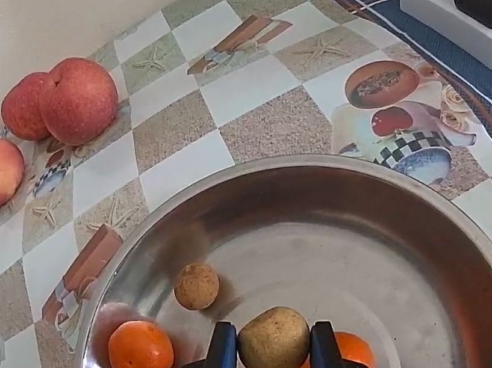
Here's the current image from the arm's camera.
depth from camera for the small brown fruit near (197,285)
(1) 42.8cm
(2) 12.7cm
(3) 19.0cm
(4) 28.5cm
(3) 19.0cm
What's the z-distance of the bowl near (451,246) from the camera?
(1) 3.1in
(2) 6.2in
(2) 6.2in
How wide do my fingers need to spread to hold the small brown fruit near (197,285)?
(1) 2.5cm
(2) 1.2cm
(1) 2.5cm
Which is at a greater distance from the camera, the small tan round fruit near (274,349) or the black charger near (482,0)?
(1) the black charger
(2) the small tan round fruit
(1) the black charger
